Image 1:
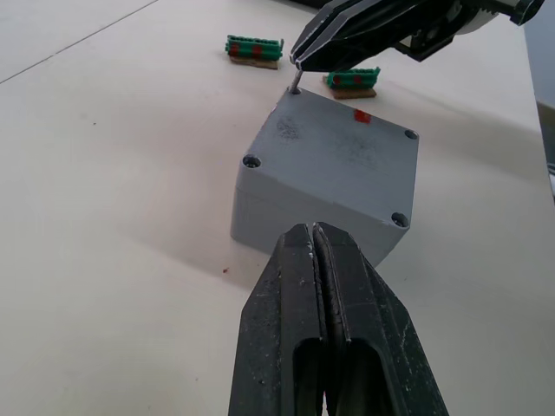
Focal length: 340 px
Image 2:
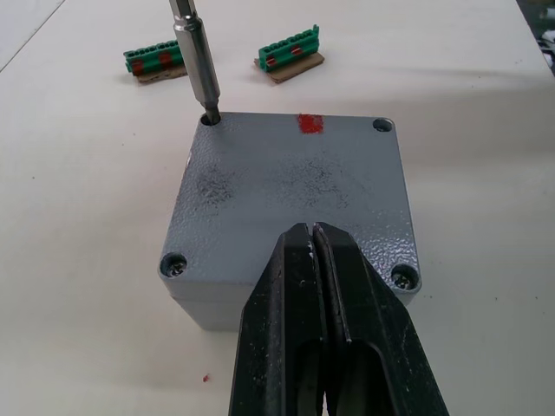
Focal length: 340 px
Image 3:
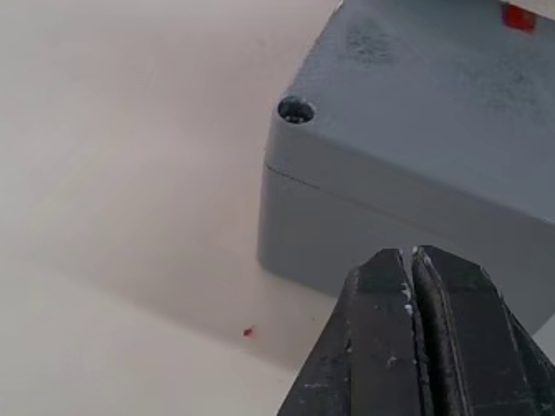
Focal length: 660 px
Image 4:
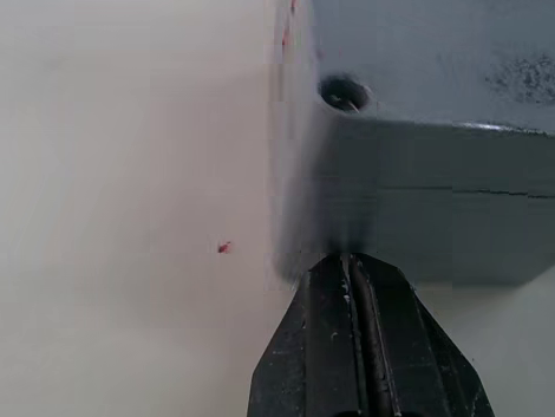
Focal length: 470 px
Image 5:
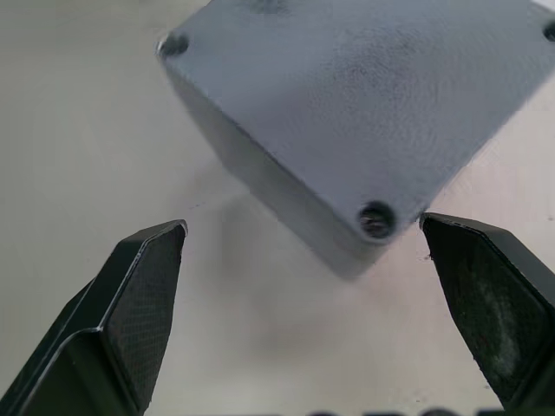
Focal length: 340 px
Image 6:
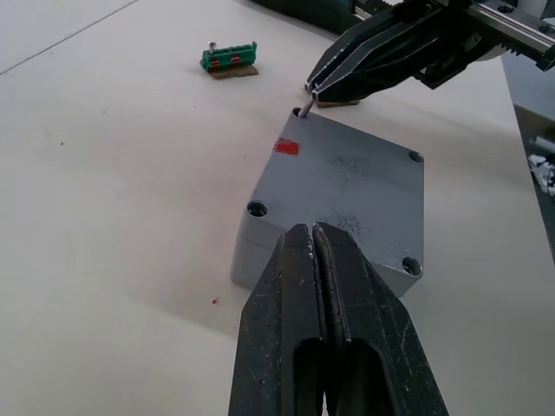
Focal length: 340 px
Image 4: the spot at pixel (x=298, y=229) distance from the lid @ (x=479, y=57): 0.04m
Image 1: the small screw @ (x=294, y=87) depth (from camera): 0.16m
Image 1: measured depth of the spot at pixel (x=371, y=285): 0.07m
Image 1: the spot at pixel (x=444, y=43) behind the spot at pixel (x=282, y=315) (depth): 0.10m
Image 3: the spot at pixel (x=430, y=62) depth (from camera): 0.14m
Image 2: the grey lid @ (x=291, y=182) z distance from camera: 0.11m
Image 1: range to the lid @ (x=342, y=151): 0.15m
